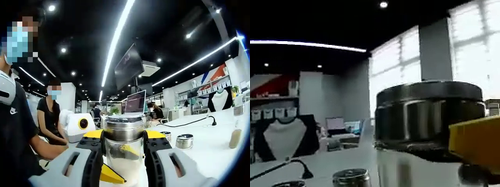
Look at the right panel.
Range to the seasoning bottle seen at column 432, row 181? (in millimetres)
72 mm

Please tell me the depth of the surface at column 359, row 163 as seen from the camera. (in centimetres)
74.2 cm

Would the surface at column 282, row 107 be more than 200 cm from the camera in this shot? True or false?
true

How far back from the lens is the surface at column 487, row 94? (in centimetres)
220.5 cm

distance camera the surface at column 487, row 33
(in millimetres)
2262 mm

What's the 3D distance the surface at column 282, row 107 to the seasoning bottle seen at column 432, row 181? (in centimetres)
516.3 cm

